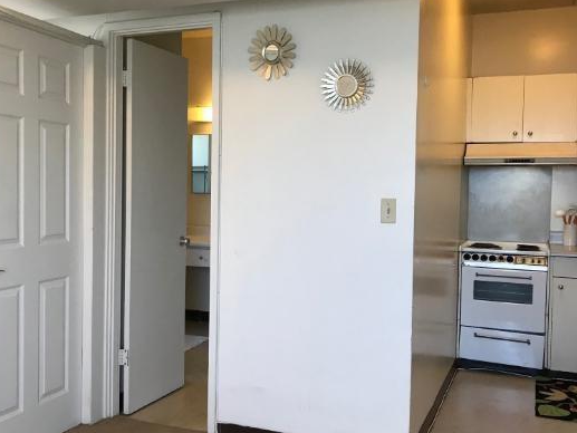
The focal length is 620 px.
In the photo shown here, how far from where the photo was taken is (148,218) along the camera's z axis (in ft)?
11.6

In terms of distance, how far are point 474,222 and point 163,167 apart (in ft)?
8.70

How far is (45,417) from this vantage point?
302cm

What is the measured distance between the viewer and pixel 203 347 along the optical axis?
491cm

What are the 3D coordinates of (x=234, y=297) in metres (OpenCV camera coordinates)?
(-0.27, 0.41, 3.11)

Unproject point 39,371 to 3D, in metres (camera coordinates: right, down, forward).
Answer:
(-1.20, 0.75, 2.96)

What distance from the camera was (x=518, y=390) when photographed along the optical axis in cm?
408

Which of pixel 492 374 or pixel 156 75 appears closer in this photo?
pixel 156 75

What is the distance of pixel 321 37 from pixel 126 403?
222 centimetres

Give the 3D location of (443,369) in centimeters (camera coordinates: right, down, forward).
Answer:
(97, 96, 391)

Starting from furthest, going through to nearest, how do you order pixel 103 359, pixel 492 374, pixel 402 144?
pixel 492 374
pixel 103 359
pixel 402 144

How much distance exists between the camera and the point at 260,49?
9.81 ft

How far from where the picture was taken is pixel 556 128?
14.7 ft

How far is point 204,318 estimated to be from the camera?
5780 millimetres

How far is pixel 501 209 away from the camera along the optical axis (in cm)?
494

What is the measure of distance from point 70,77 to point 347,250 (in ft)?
5.37

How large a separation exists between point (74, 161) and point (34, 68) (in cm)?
51

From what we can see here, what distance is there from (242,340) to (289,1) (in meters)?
1.68

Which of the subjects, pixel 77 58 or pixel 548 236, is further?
pixel 548 236

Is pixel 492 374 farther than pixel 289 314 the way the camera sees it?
Yes

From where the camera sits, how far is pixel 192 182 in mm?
5900

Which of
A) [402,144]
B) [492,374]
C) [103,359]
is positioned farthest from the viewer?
[492,374]

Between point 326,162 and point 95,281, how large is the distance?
1.39m
